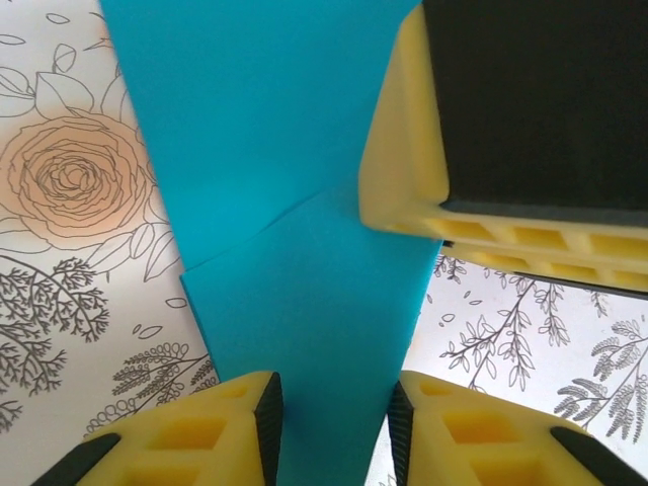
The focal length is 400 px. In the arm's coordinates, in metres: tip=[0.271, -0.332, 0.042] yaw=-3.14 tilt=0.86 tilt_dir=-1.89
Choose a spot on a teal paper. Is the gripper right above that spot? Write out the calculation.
Teal paper: at (314, 301)
Where the gripper would land: (325, 388)
Offset right in the picture ~ -0.004 m
Offset up in the picture ~ 0.022 m
Picture right, in the arm's axes = (cos(yaw), sin(yaw)) = (cos(-3.14), sin(-3.14)) = (-1.000, -0.002)
Picture up, in the arm's axes = (-sin(yaw), cos(yaw)) = (0.002, -1.000)
Move = offset right * picture right + offset up * picture up = -0.004 * (-1.000, -0.002) + 0.022 * (0.002, -1.000) = (0.004, -0.022) m
Target = tip + move = (0.271, -0.332) + (0.004, -0.022) = (0.275, -0.354) m
Distance to move = sqrt(0.004**2 + (-0.022)**2) = 0.022 m
Lined up (within 0.02 m)? 0.022 >= 0.02, so no
